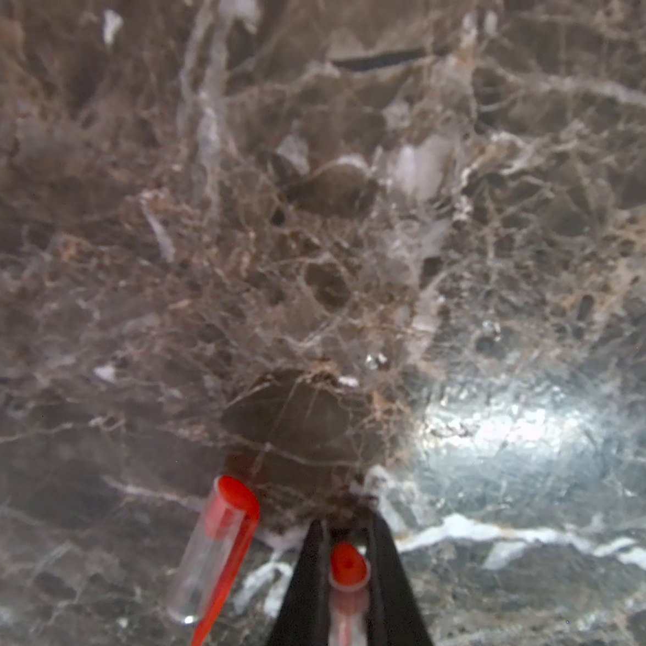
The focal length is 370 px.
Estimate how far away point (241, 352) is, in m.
0.082
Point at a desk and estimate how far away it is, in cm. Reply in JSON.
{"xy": [575, 228], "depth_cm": 7.8}
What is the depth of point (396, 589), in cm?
6.9
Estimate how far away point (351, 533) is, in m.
0.098
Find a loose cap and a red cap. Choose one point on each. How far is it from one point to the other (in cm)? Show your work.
Loose cap: pixel (216, 548), depth ≈ 8.8 cm
Red cap: pixel (348, 566), depth ≈ 9.5 cm
Offset across the image ≈ 3.3 cm
Depth offset = 9.5 - 8.8 = 0.7 cm
Total distance = sqrt(offset across the image^2 + depth offset^2) = sqrt(3.3^2 + 0.7^2) = 3.4 cm
